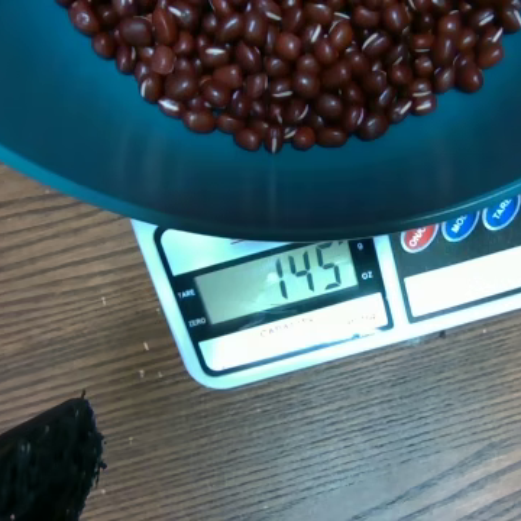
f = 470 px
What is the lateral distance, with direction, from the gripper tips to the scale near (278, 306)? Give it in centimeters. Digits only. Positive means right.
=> -1.7
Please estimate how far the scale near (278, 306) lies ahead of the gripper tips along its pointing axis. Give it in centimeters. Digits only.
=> 6.7
